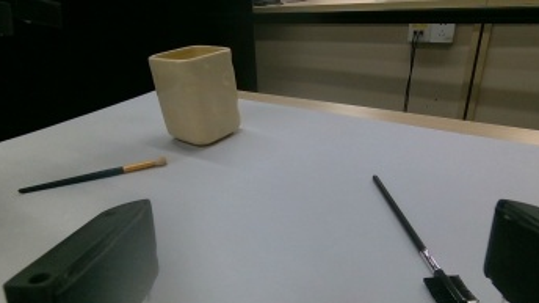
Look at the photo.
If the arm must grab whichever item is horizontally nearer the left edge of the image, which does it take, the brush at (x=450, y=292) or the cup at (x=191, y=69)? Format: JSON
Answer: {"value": "the cup"}
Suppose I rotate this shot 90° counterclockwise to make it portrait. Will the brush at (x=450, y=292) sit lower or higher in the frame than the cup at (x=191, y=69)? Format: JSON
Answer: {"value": "higher"}
